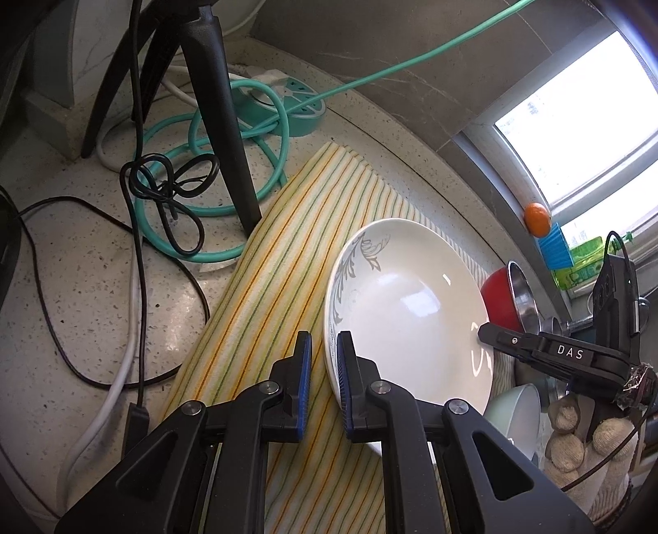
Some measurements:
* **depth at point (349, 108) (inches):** 12.5
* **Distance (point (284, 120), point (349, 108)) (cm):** 19.3
